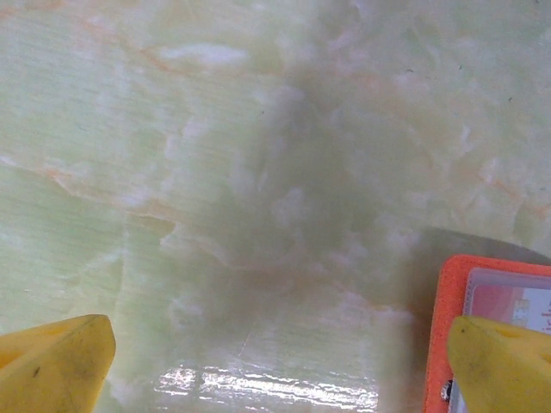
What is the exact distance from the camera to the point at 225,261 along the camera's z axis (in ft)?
0.400

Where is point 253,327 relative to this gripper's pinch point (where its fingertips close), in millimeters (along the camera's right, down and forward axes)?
(-9, 15, 29)

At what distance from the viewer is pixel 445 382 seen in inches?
4.80

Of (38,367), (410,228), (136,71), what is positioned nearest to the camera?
(38,367)

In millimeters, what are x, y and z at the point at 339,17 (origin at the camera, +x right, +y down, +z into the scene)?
(25, -74, 132)

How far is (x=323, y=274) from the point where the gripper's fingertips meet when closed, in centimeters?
3.9

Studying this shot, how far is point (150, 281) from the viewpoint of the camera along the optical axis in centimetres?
11.6

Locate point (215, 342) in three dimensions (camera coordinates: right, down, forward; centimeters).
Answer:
(-2.2, 4.9, 12.1)

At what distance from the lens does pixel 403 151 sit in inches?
5.42

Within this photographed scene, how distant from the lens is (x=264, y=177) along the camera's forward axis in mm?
125

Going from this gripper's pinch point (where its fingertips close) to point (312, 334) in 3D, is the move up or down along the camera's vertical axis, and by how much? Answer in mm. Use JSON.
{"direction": "down", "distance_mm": 19}

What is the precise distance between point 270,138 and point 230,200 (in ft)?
0.090

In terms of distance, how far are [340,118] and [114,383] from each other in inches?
4.92

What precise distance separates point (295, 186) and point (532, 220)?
0.371 feet

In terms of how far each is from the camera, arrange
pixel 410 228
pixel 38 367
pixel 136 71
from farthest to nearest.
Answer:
pixel 410 228 > pixel 136 71 > pixel 38 367

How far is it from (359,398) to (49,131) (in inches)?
5.88

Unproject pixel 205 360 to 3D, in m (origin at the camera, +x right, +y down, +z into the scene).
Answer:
(-0.025, 0.055, 0.120)

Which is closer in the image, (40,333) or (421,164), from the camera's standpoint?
(40,333)

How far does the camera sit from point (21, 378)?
6.3 cm

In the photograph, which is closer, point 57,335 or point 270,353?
point 57,335

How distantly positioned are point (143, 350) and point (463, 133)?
0.501 feet

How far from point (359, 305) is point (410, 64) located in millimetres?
100

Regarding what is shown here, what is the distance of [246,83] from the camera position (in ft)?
0.405

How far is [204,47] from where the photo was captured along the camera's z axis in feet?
0.394

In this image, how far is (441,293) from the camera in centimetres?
12.3

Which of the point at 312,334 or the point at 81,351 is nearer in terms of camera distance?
the point at 81,351

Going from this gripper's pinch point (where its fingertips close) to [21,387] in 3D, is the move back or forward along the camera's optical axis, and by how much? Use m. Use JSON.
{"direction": "back", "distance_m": 0.032}
